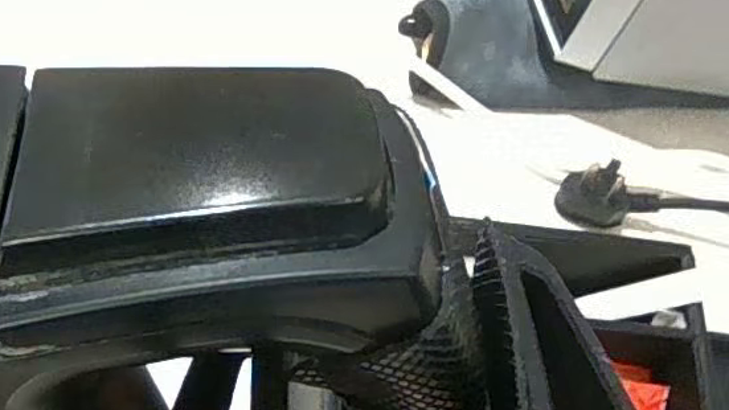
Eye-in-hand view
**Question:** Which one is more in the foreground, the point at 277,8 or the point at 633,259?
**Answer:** the point at 633,259

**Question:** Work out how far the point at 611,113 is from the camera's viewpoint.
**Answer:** 571 mm

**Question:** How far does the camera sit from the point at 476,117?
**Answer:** 529 mm

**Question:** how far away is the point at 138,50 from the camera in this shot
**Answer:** 503 mm

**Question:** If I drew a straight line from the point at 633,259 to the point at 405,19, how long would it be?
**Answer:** 258 mm

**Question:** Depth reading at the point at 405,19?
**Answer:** 567 mm

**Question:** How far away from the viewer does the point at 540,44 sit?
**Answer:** 555 mm

